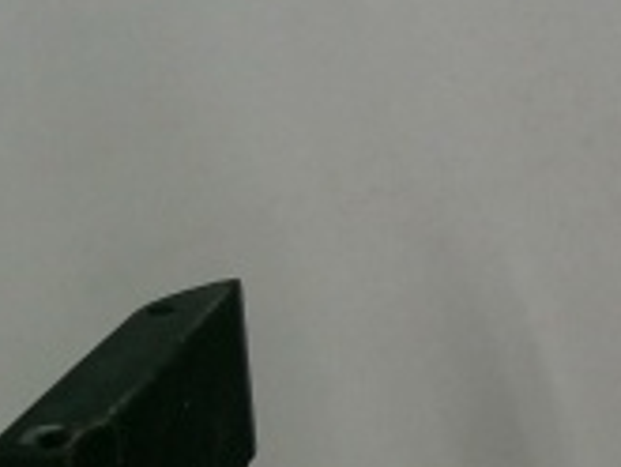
Let me know the depth of the spot at pixel <461, 152>.
roughly 216 mm
Give the depth of the spot at pixel <103, 269> relative to the camera.
roughly 227 mm
depth from camera for the spot at pixel <558, 148>
roughly 212 mm
